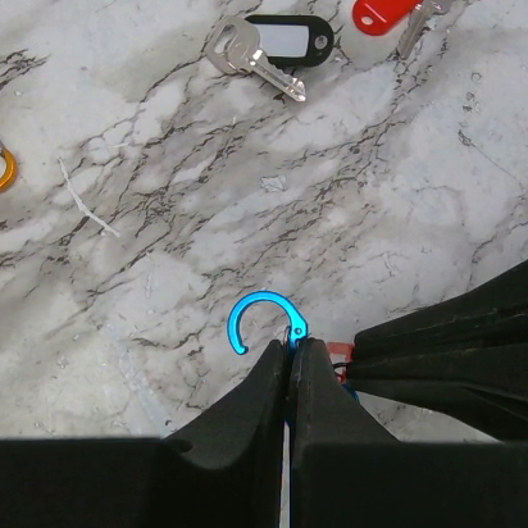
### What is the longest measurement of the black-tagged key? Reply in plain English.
The actual length of the black-tagged key is close to 3.5 cm.

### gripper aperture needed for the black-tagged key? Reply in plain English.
The black-tagged key has a width of 2.3 cm.

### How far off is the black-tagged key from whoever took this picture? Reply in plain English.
The depth of the black-tagged key is 22.8 cm.

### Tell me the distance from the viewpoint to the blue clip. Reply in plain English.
Relative to the camera, the blue clip sits at a depth of 14.5 cm.

